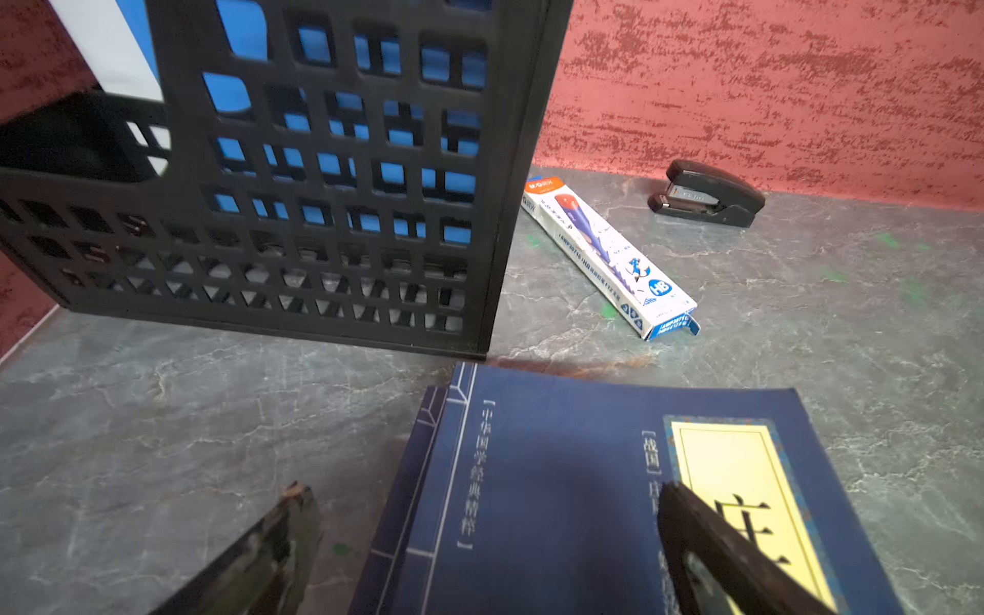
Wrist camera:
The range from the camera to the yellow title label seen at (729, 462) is 0.114 m.
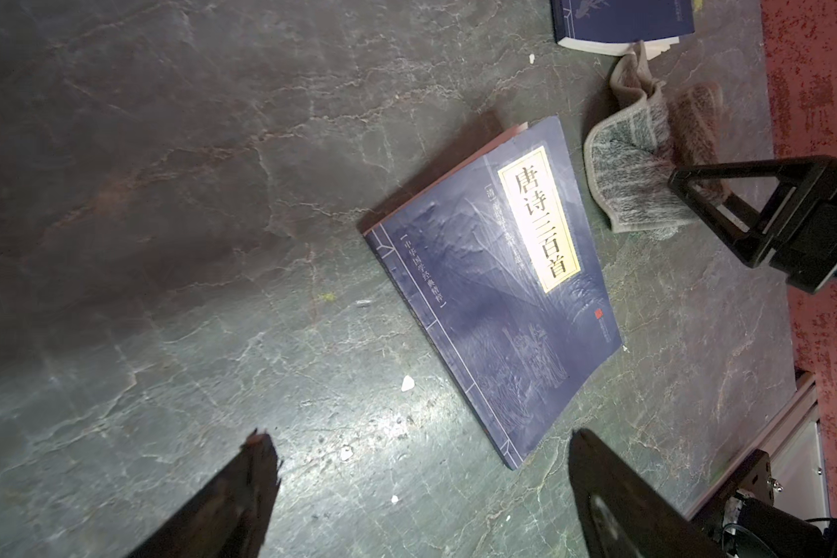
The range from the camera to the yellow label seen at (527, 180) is 0.217 m.
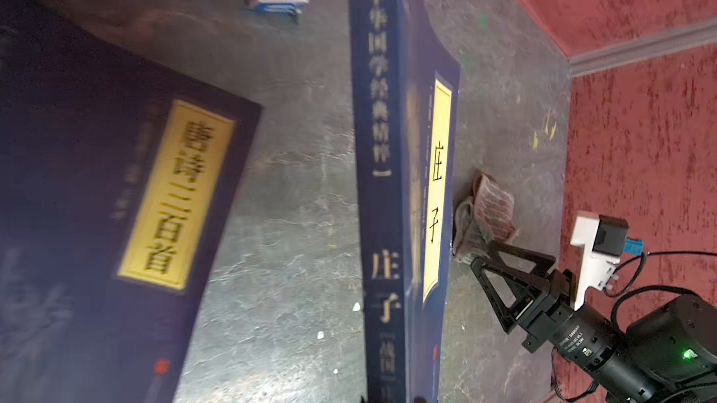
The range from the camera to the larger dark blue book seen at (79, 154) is 0.165 m.
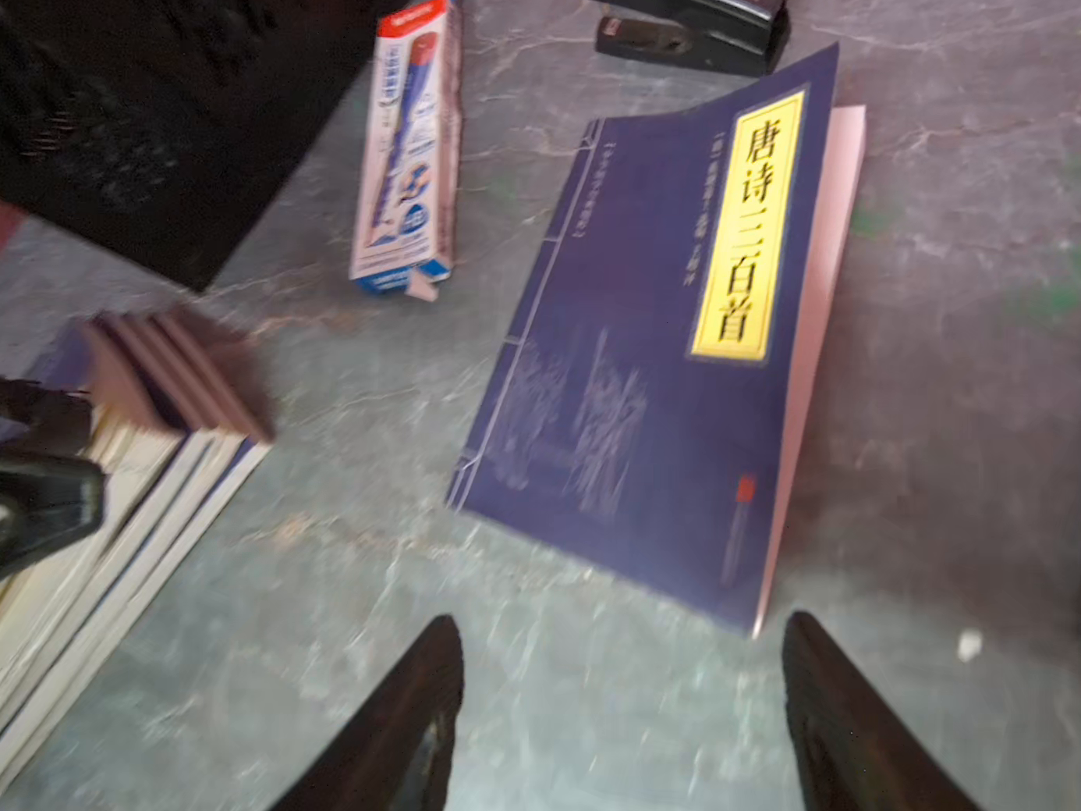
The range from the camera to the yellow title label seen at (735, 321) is 0.190 m.
